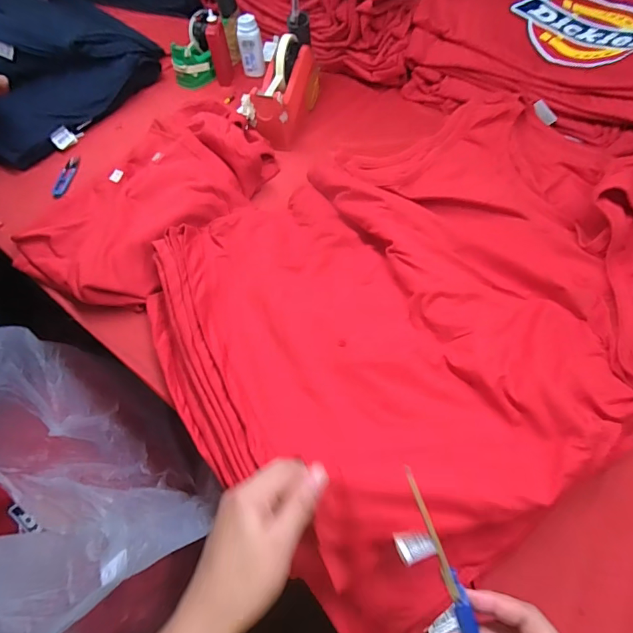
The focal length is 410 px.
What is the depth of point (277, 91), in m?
0.670
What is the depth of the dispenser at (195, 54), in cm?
81.6
